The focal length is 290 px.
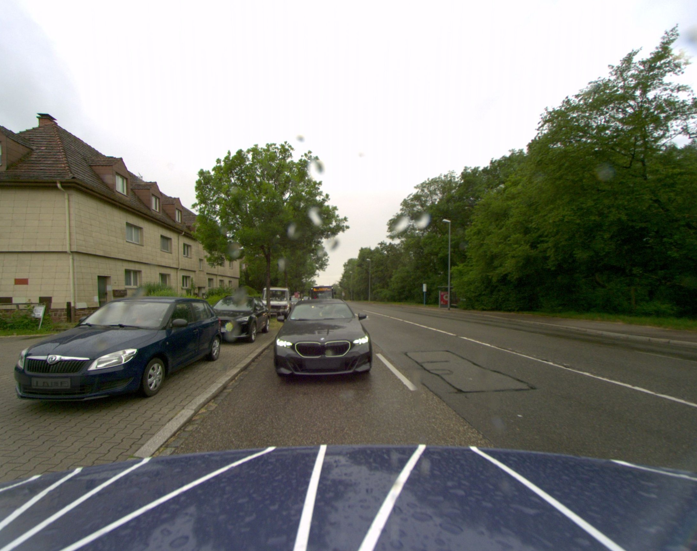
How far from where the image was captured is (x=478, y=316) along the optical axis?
25.6 metres

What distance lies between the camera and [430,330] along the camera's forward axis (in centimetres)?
1333

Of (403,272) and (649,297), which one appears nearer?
(649,297)

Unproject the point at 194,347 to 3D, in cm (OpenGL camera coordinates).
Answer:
(-297, -138, -526)

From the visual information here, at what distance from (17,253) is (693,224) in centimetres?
2997

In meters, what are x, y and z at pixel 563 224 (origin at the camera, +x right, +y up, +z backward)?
(10.43, 2.42, -15.62)

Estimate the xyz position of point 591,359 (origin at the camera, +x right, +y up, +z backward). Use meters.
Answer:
(5.96, -2.11, -7.66)

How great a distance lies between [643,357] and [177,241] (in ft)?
82.9

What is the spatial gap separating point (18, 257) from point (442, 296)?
3981 cm

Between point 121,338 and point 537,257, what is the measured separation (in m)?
24.8

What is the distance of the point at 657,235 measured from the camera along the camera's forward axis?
50.1 ft

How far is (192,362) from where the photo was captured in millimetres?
5236

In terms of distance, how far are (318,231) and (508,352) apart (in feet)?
34.3

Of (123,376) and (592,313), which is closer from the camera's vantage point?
(123,376)

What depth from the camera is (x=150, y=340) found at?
4.17m

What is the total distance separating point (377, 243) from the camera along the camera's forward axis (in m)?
72.9

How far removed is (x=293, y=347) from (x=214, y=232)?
35.1 feet

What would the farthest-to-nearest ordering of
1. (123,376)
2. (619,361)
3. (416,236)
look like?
1. (416,236)
2. (619,361)
3. (123,376)

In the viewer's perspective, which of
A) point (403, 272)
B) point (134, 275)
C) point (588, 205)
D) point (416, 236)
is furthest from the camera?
point (403, 272)

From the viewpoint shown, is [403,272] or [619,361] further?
[403,272]

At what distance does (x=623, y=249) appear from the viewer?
1706 cm

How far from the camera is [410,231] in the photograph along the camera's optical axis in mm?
52043

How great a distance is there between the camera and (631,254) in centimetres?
1662
